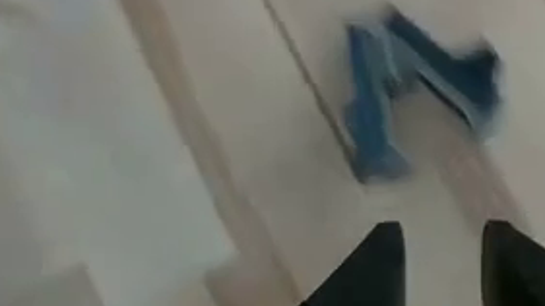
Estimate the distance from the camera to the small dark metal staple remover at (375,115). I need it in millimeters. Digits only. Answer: 188
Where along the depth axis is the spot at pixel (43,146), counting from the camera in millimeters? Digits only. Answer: 221
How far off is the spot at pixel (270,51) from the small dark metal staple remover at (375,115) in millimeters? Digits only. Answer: 49
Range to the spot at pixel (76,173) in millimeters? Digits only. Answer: 218
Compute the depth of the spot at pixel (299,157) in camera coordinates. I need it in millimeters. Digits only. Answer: 211
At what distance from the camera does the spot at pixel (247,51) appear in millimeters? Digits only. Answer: 219
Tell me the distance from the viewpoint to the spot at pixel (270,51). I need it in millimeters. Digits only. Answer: 218
